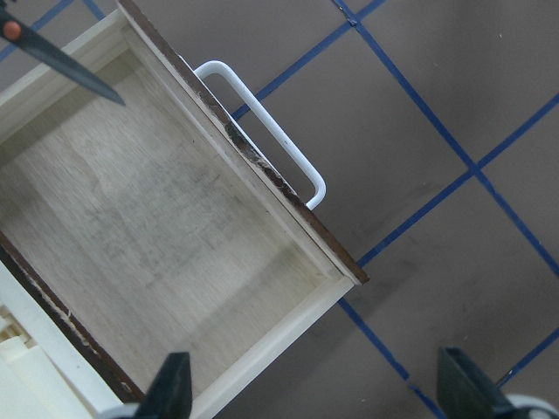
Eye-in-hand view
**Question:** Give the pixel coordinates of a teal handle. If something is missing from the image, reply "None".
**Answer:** None

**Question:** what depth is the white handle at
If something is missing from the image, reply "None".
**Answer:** ~37.7 cm

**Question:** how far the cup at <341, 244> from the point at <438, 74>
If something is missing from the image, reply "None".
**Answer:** None

